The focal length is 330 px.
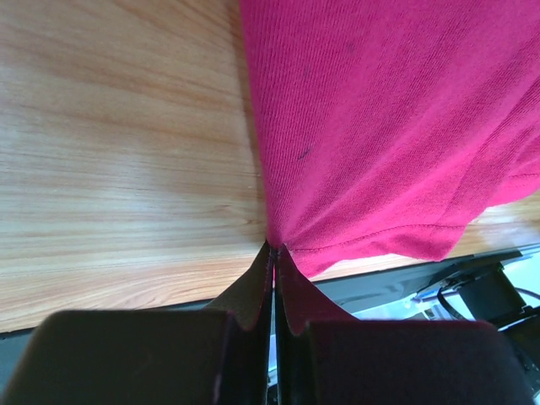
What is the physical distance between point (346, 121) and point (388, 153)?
0.091 feet

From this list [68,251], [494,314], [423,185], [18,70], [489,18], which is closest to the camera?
[18,70]

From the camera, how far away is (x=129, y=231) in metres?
0.102

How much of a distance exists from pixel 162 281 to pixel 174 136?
0.286ft

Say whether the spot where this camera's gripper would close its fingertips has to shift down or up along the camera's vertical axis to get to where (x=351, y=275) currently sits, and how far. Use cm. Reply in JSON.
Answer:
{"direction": "down", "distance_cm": 3.5}

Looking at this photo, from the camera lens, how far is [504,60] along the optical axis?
0.303 ft

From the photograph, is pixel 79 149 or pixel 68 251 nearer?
pixel 79 149

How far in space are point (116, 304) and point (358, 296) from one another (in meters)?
0.240

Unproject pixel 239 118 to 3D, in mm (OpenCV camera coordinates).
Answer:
(-9, -21, 79)

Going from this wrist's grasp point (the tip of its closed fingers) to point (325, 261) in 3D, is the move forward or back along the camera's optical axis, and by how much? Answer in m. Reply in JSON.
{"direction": "forward", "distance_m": 0.026}

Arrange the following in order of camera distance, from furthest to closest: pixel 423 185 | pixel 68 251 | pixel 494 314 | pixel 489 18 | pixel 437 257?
pixel 494 314 > pixel 437 257 > pixel 423 185 > pixel 68 251 > pixel 489 18

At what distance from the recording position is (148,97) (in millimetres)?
65

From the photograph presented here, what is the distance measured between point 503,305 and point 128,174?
1.543 ft

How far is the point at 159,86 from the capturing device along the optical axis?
64 millimetres

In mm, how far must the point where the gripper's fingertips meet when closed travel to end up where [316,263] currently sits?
34

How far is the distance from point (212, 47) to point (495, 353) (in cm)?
6.2

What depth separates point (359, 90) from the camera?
0.084 m

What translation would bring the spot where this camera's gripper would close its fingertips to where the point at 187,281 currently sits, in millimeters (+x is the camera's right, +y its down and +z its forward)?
(-40, 15, 3)

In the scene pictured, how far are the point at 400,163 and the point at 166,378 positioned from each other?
0.113 m

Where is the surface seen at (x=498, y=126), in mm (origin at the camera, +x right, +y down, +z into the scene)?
(84, -29, 123)

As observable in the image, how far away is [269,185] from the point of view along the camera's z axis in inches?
4.11

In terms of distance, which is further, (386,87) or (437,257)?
(437,257)

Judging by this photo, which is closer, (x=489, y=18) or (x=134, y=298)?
(x=489, y=18)

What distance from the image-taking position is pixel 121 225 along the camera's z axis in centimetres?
9.8

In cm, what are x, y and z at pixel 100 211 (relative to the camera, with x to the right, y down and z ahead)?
(-4.8, 0.2, 9.0)

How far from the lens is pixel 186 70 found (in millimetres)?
63

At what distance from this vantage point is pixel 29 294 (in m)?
0.113
